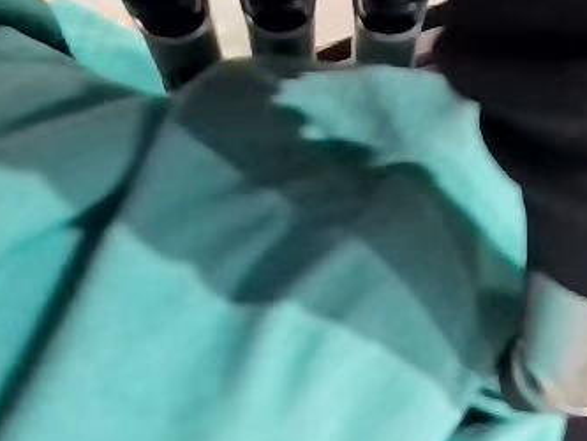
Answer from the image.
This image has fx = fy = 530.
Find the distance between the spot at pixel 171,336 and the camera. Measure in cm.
8.5 cm, roughly.
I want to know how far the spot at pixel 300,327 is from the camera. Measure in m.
I'd say 0.081 m.
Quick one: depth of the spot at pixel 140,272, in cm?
The spot at pixel 140,272 sits about 8.6 cm away.
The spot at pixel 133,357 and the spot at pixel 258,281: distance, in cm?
2.2 cm
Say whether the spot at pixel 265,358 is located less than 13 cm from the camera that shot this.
yes
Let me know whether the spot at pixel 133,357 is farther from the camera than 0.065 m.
yes
